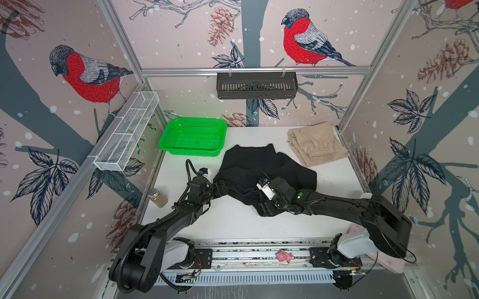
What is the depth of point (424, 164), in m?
0.67
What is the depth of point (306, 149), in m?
1.08
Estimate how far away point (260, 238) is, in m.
0.81
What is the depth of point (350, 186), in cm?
96.3
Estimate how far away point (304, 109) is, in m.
1.17
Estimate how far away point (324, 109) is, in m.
1.16
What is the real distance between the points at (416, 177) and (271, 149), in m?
0.64
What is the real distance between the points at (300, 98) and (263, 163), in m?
0.46
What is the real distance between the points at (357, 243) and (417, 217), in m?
0.38
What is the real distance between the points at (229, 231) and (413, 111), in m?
0.91
